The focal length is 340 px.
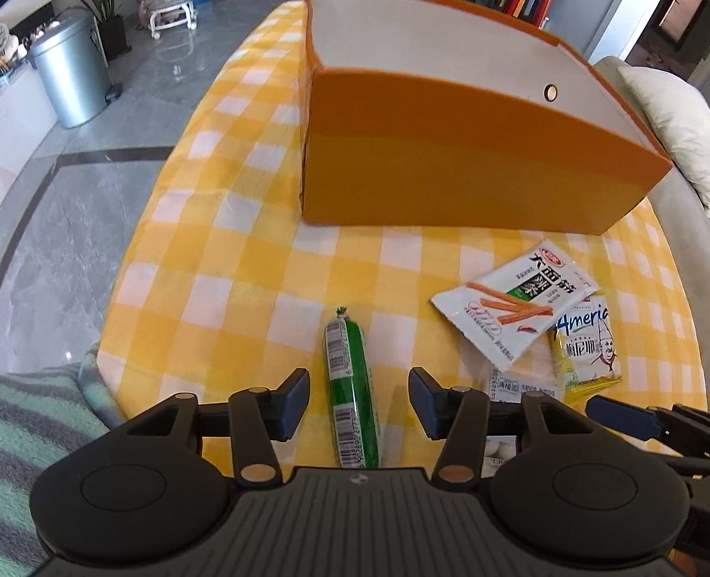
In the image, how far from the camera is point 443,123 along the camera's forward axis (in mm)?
149

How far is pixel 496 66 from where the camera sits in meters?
0.303

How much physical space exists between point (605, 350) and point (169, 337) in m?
0.291

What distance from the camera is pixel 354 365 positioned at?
0.162 meters

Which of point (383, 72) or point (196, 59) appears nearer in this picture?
point (383, 72)

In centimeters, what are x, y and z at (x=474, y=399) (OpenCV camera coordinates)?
(3.6, 3.4, 9.4)

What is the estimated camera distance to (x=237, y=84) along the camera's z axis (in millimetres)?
284

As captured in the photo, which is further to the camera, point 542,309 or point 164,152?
point 164,152

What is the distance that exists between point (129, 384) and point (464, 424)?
0.586ft

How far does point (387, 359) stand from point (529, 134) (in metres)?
0.152

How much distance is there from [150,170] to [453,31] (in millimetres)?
782

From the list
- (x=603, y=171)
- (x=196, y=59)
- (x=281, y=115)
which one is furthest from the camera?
(x=196, y=59)

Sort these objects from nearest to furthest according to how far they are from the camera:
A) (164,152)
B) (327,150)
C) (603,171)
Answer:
(327,150)
(603,171)
(164,152)

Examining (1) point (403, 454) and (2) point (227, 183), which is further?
(2) point (227, 183)

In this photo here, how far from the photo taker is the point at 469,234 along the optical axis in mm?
236

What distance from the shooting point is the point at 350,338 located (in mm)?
169

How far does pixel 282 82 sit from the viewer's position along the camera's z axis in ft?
0.963

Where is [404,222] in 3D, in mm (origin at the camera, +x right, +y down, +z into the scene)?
(34, -45, 227)

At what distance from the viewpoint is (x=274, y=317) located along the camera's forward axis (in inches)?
7.41

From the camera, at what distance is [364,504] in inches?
2.02

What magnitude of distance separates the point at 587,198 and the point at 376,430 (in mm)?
229

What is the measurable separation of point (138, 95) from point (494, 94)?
127.2 centimetres

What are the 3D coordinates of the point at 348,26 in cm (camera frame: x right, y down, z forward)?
(-0.8, -25.7, 25.7)
